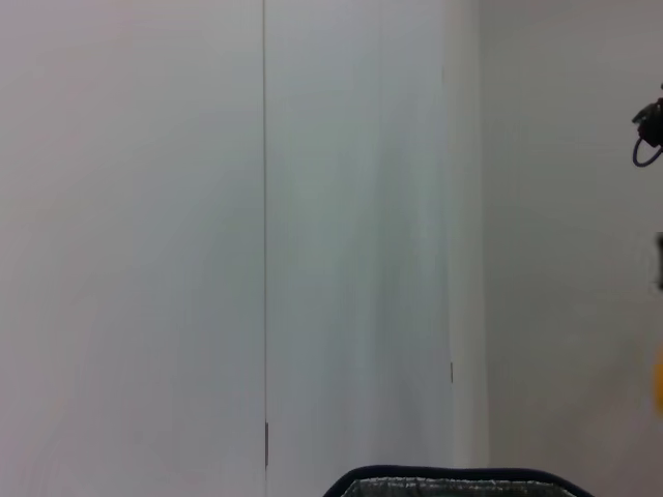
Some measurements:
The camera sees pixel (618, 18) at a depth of 5.0 feet.
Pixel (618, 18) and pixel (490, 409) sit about 3.3 feet from each other.
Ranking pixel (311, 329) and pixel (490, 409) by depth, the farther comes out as pixel (490, 409).
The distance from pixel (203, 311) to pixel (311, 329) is 0.7 feet.
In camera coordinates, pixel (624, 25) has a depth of 5.0 feet.
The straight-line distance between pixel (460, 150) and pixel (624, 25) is 1.7 feet.
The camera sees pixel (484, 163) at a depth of 5.5 feet.
